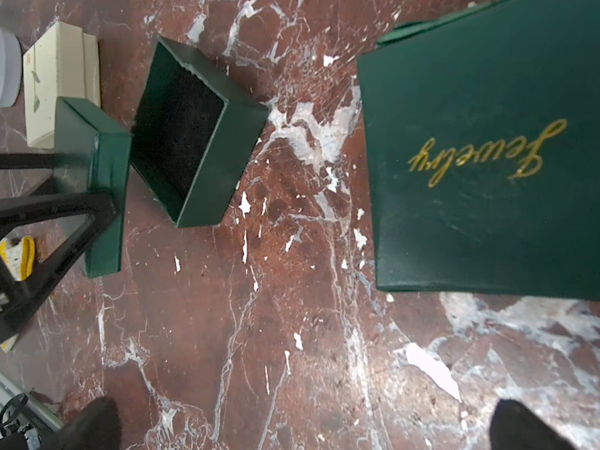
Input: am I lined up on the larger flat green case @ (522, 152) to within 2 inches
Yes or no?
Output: No
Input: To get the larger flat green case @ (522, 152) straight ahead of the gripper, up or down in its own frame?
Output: Up
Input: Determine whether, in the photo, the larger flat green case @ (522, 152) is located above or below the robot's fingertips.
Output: Above
